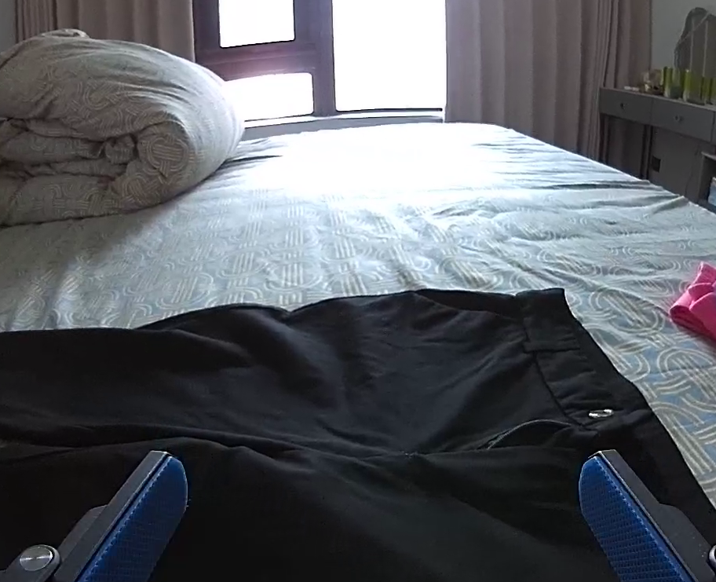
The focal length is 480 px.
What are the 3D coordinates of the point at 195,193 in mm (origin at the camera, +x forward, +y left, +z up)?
(989, 350, 210)

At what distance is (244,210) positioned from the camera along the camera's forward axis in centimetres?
82.1

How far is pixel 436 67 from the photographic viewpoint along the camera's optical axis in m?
2.78

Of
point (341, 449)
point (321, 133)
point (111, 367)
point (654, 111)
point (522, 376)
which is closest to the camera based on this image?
point (341, 449)

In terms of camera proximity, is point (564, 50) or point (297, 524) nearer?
point (297, 524)

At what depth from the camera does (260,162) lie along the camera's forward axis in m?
1.21

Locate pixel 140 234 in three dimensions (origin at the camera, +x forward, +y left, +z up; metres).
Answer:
(0.762, 0.369, 0.098)

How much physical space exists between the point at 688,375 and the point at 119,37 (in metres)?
2.88

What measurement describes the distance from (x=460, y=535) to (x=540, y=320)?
0.24m

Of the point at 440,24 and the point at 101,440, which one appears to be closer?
the point at 101,440

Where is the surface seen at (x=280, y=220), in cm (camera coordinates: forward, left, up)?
(75.2, 12.2, 11.1)

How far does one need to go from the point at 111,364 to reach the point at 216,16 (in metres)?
2.75

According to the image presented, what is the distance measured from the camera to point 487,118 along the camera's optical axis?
2.83 metres

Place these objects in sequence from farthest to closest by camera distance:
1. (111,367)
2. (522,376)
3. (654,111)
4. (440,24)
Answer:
(440,24) > (654,111) > (111,367) > (522,376)

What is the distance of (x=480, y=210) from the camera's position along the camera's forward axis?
2.434 feet

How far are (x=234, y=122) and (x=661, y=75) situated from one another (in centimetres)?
288.8

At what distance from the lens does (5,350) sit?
1.428ft

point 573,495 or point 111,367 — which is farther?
point 111,367

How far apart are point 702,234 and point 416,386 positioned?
0.61 metres

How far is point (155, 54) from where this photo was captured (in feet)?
3.32

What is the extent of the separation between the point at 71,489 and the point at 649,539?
0.32 m

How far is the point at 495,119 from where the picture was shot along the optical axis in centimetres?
283.6

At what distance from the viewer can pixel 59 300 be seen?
0.55 meters
